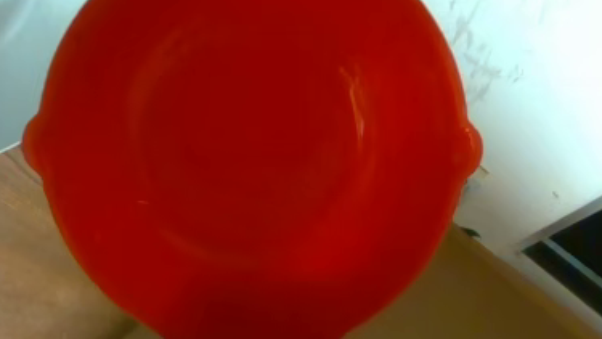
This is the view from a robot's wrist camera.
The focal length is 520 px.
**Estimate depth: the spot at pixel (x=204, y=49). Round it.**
0.07 m

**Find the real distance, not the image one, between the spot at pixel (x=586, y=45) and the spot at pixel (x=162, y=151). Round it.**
0.51 m

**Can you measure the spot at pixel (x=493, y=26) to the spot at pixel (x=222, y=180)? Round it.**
0.54 m

